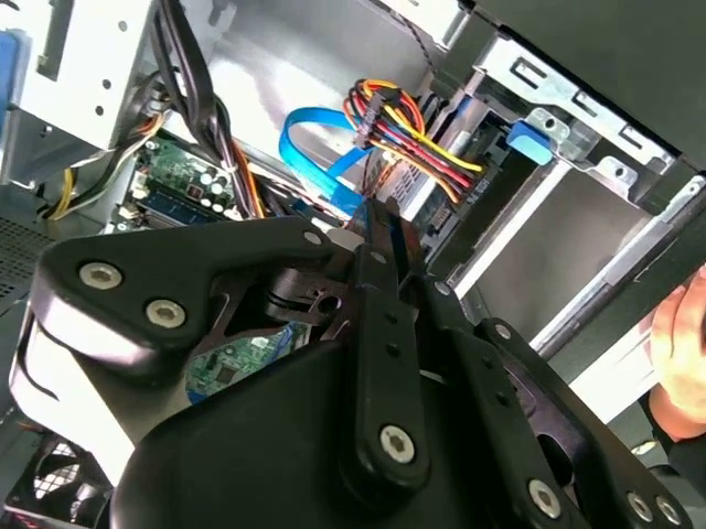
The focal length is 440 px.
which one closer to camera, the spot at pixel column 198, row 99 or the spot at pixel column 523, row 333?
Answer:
the spot at pixel column 198, row 99
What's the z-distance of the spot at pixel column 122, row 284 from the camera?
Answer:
7.2 centimeters
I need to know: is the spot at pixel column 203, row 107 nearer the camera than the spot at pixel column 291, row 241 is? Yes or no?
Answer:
no
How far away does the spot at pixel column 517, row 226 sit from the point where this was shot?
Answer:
18.2 centimeters
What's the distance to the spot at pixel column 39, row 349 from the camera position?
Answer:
7.2 centimeters
